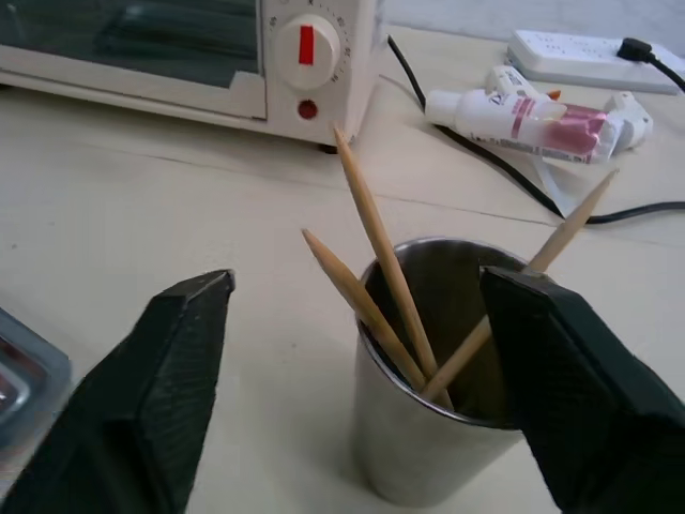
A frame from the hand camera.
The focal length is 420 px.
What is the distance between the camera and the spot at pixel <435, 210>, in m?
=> 0.294
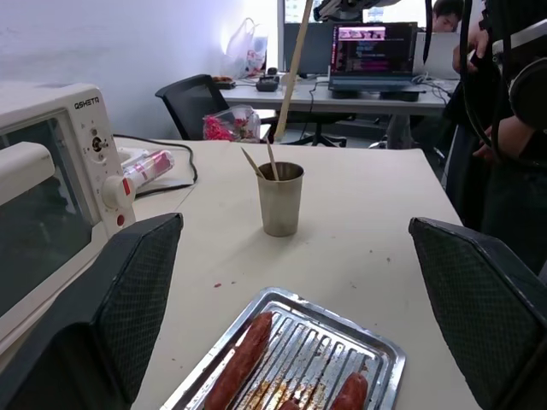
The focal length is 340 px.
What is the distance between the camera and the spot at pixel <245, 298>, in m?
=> 0.341
